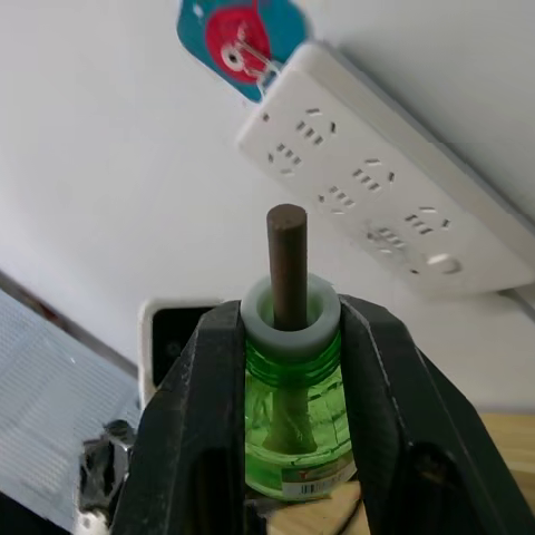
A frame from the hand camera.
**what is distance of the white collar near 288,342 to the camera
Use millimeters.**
84 mm.

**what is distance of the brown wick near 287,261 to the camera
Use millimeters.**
80 mm.

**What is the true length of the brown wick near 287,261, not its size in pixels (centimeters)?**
My estimate is 2.5 cm.

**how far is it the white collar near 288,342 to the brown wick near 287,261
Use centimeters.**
Estimated: 1.6 cm.

